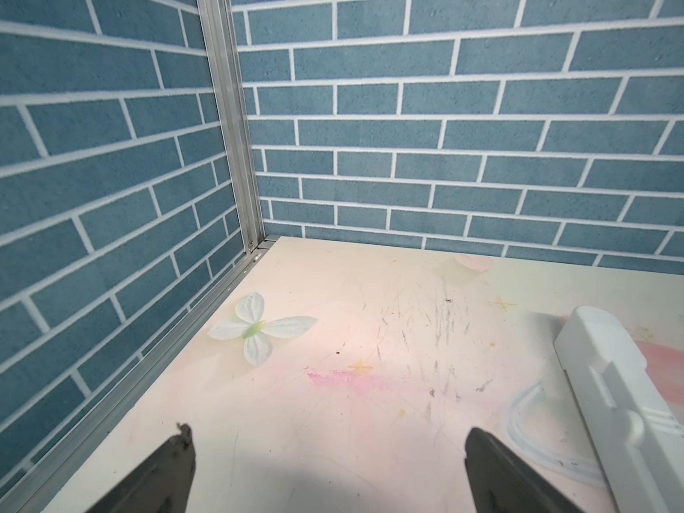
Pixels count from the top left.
Is pixel (301, 189) nearer to the point the photo was taken from than pixel (60, 139)? -> no
Which is the closer of the two, pixel (407, 445) or pixel (618, 36)? -> Pixel (407, 445) is the nearer one.
Are the camera and pixel (256, 418) separated by more than 100 mm? -> yes
Quick one: depth of pixel (517, 466), in millimetres? -> Estimated at 72 mm.
From where this photo was taken, how far away is pixel (362, 333), in millimetres? -> Maybe 299 mm.
Measure the straight-line distance from pixel (618, 36) to pixel (301, 189). Use millimetres. -> I'd say 405 mm.
How long would a straight line from pixel (60, 139) to pixel (362, 333) be, in millimetres? -> Best guess: 322 mm.
